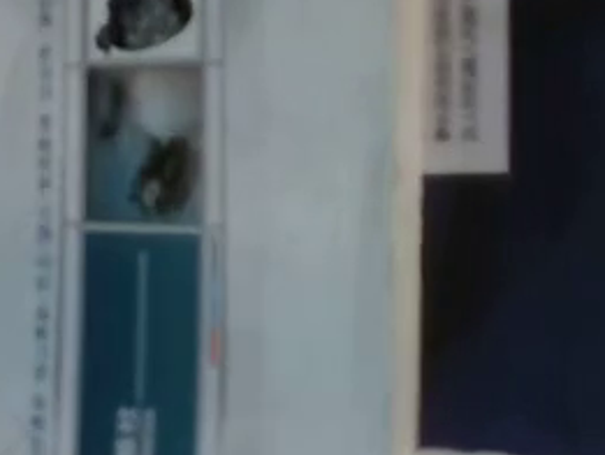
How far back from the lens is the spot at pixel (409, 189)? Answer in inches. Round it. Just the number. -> 9
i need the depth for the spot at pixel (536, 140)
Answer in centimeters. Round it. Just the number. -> 22
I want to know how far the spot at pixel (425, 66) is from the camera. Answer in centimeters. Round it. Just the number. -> 23
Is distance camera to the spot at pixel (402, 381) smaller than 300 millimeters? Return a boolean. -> True
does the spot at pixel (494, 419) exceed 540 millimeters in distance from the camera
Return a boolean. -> False
